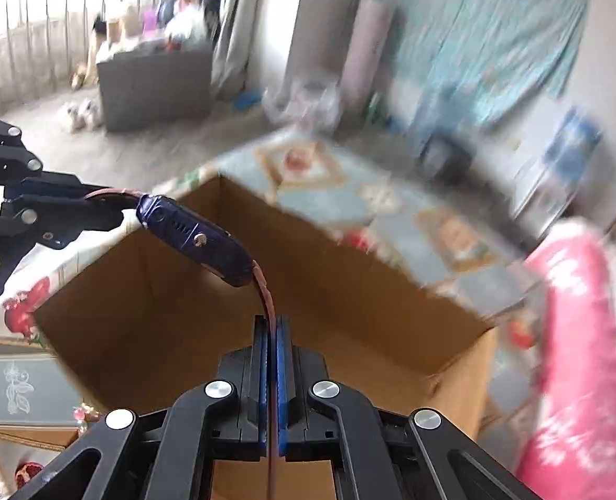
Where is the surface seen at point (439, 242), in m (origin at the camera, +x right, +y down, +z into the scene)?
(0.197, -0.010, 0.454)

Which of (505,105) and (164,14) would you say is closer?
(164,14)

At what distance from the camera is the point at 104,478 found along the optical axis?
40 mm

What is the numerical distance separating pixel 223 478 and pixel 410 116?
206.8 cm

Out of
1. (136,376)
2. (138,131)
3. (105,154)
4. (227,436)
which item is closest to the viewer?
(227,436)

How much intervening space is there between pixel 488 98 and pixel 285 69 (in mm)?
1171

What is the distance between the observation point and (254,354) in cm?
9.4

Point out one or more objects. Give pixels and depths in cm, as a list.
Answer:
- watch (195, 239): 12.0 cm
- box (163, 323): 26.3 cm

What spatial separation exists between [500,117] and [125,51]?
194.9 cm

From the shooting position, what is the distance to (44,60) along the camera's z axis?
4.495 feet

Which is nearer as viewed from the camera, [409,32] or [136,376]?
[136,376]

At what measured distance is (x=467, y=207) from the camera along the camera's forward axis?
4.934ft

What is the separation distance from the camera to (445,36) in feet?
4.683

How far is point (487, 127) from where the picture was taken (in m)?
1.567

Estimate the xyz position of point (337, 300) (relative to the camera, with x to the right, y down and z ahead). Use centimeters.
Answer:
(2.9, 4.7, 30.1)

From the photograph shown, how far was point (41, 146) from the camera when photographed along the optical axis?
113.5cm

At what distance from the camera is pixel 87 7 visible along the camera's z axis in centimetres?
134.9

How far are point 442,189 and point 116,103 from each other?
1651 millimetres
